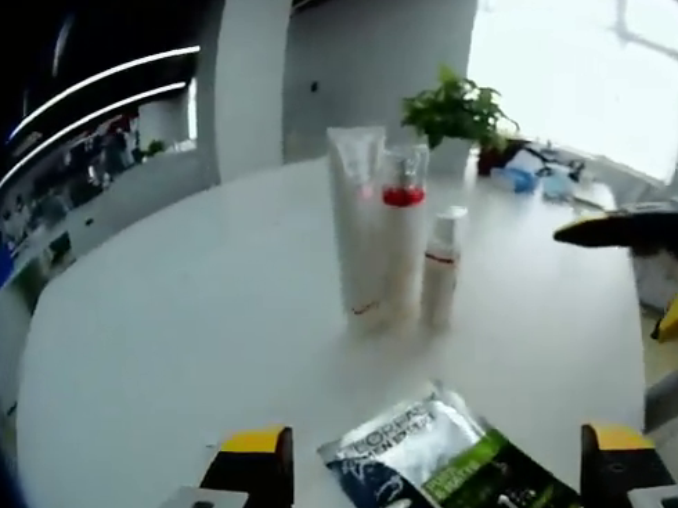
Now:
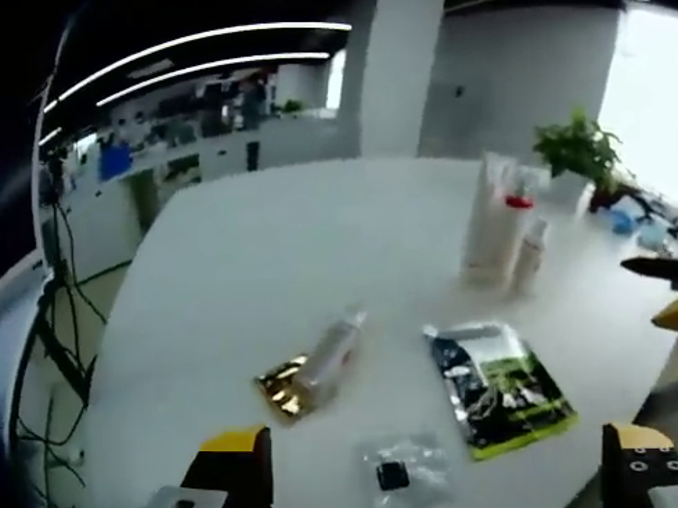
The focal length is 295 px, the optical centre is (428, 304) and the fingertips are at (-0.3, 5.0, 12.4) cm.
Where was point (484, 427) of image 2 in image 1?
out of view
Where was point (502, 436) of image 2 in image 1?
out of view
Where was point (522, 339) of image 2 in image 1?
[467, 409]
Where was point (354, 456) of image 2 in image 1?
out of view
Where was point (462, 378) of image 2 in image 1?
out of view
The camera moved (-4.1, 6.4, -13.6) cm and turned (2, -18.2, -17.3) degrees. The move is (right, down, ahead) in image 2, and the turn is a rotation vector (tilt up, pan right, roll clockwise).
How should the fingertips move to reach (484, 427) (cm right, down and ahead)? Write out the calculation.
Match in image 1: out of view, so can't triangulate
Estimated depth ≈ 24.2 cm
Right of the camera ≈ 5.0 cm
Down from the camera ≈ 10.9 cm
Offset = (right, down, depth) − fingertips = (5.0, 10.9, 24.2) − (-0.3, 5.0, 12.4) = (5.3, 5.9, 11.8) cm
If I closed now, would that point be between the fingertips? no
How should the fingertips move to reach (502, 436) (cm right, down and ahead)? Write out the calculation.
Match in image 1: out of view, so can't triangulate
Estimated depth ≈ 23.5 cm
Right of the camera ≈ 6.5 cm
Down from the camera ≈ 11.6 cm
Offset = (right, down, depth) − fingertips = (6.5, 11.6, 23.5) − (-0.3, 5.0, 12.4) = (6.8, 6.6, 11.1) cm
If I closed now, would that point be between the fingertips? no
